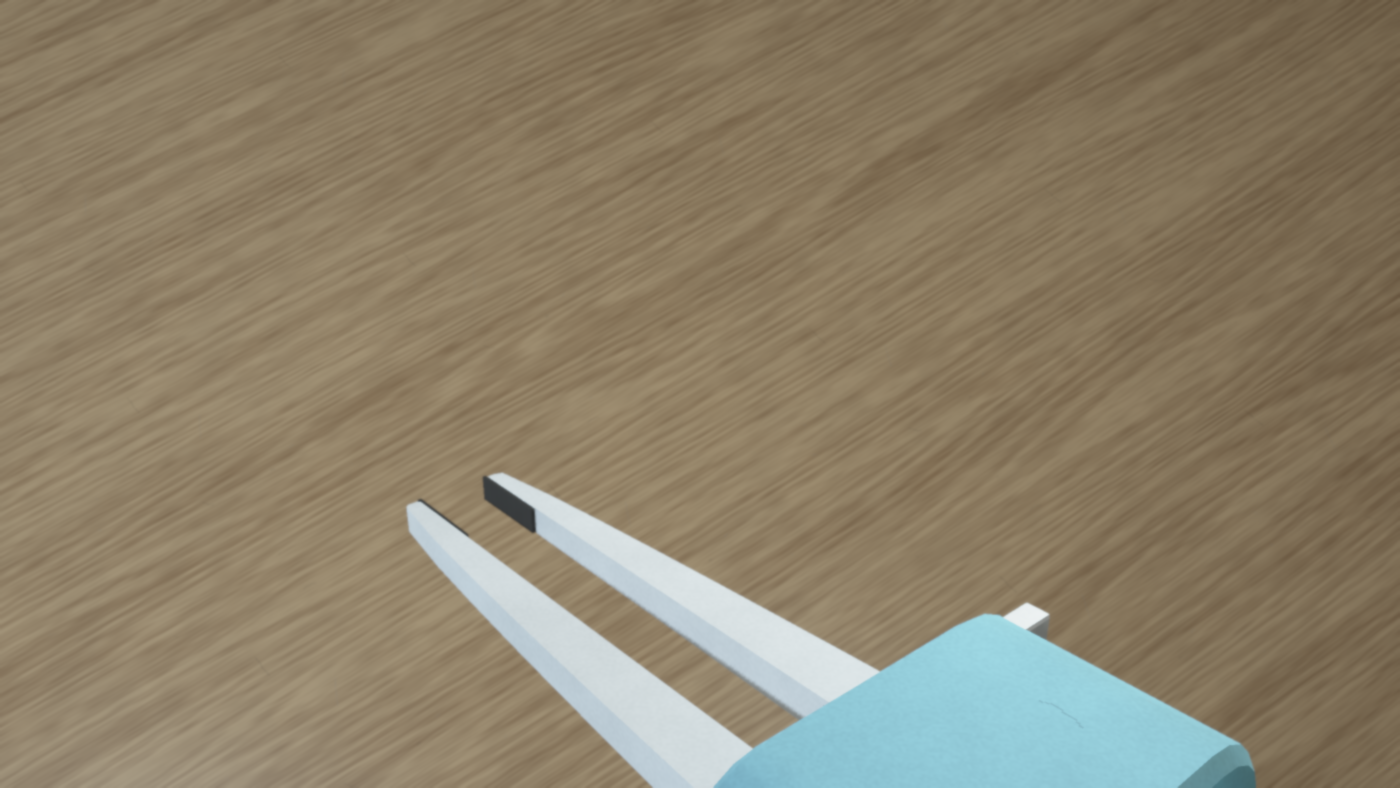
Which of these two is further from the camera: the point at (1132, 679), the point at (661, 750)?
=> the point at (1132, 679)
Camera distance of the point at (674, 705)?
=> 0.22 m
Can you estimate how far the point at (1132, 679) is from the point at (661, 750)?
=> 1.20 m
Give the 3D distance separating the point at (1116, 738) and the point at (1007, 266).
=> 1.36 m
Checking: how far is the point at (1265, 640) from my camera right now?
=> 1.30 m
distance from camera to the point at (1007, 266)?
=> 1.49 m
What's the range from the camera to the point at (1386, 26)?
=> 1.63 m
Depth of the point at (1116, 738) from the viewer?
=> 0.18 m
